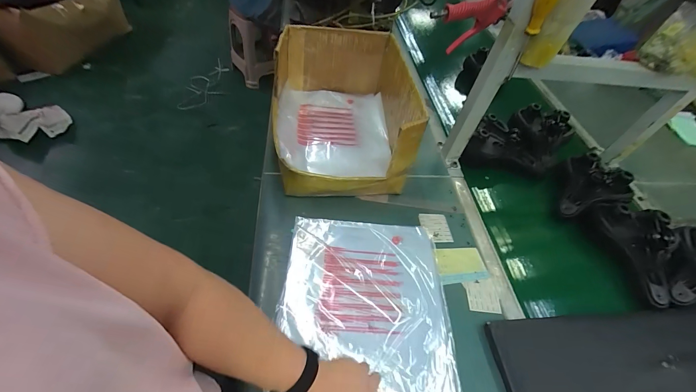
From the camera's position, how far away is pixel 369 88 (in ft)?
2.97

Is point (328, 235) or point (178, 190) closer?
point (328, 235)

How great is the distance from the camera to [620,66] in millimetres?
640

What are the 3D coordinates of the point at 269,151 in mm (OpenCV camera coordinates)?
(-190, -107, 720)

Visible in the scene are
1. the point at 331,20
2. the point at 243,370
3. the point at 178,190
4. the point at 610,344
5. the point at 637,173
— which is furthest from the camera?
the point at 178,190

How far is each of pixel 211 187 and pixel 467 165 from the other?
4.136 ft

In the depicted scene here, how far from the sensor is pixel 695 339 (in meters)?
0.57

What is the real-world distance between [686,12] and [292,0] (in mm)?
1146

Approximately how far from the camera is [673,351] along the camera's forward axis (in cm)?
54.9

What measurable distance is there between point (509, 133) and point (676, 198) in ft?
1.67

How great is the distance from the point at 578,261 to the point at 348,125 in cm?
95.2

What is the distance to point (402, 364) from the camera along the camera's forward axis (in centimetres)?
51.2

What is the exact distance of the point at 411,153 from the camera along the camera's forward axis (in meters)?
0.63

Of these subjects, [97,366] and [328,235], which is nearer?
[97,366]

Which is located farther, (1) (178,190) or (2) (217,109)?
(2) (217,109)

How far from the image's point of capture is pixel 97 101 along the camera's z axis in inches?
66.09

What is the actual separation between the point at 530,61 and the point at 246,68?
155.3cm

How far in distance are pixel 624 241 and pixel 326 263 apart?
26.64 inches

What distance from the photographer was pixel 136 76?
1.64 meters

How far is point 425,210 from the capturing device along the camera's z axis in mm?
735

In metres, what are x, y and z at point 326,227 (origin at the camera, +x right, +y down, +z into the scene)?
(-0.048, 0.071, 0.672)

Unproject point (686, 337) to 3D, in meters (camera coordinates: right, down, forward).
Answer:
(0.649, 0.270, 0.570)

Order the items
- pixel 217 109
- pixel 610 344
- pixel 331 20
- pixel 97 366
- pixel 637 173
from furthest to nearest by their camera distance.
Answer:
pixel 217 109, pixel 331 20, pixel 637 173, pixel 610 344, pixel 97 366
